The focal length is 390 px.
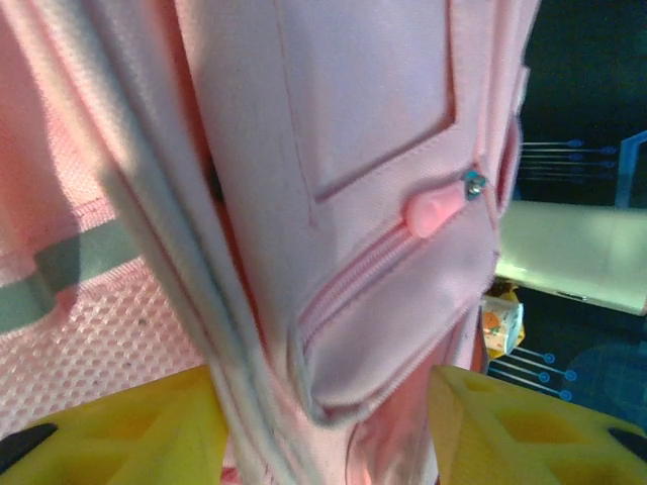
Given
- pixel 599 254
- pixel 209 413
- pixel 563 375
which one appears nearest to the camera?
pixel 209 413

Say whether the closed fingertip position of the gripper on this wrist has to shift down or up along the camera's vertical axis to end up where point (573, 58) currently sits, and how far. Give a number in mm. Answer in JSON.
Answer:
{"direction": "up", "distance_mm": 234}

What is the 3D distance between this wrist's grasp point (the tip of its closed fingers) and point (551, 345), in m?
0.80

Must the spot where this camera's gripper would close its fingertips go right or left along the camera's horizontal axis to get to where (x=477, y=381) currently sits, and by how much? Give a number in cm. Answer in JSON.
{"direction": "right", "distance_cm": 3.0}

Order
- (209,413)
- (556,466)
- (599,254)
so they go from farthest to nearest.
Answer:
1. (599,254)
2. (209,413)
3. (556,466)

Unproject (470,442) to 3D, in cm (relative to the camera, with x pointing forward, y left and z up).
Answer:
(6.7, -2.5, -3.4)

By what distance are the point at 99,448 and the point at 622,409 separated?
0.84 m

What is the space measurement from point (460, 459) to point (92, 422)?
0.07 metres

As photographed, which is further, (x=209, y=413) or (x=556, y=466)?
(x=209, y=413)

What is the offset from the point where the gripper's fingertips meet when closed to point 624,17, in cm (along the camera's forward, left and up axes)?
(27.2, -28.0, 24.4)

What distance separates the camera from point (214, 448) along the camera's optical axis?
8.1cm

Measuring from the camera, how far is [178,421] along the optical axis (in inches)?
2.55

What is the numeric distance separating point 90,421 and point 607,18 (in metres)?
0.50

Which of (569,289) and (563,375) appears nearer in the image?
(569,289)

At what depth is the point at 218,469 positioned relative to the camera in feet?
0.28

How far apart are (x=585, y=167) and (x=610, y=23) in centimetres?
27.3

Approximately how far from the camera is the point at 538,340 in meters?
0.76

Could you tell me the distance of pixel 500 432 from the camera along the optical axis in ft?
0.20

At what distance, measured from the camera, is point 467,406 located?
6.9cm

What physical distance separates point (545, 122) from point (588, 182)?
164 mm

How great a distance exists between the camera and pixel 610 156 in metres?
0.55

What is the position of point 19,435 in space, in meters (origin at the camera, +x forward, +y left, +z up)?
(0.061, 0.048, -0.030)

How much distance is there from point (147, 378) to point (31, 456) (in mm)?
48

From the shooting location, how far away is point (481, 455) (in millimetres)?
63

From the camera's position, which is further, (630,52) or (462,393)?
(630,52)

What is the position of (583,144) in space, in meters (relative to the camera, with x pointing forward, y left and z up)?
(0.550, -0.368, 0.137)

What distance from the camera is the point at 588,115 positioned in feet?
1.62
